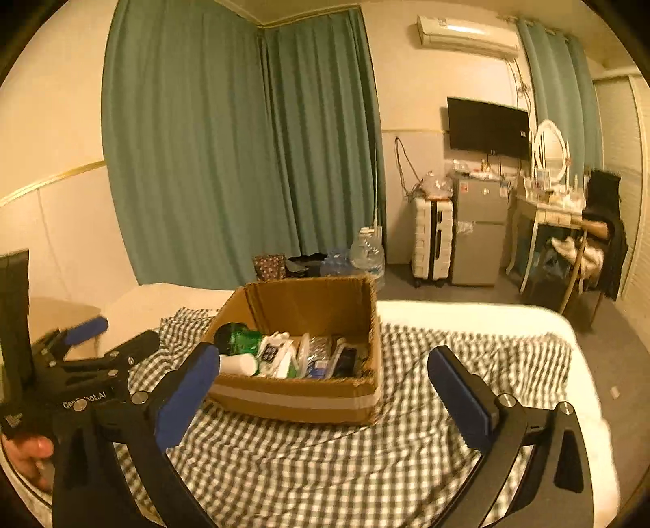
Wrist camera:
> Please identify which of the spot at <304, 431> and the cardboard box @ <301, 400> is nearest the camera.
the cardboard box @ <301, 400>
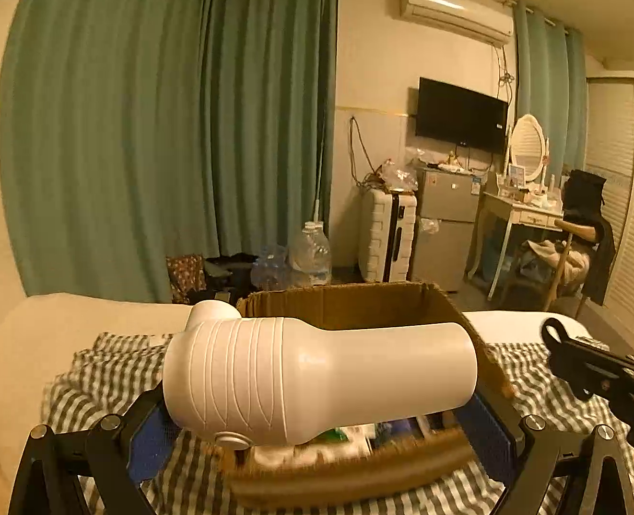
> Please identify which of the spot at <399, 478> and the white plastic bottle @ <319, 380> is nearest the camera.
the white plastic bottle @ <319, 380>
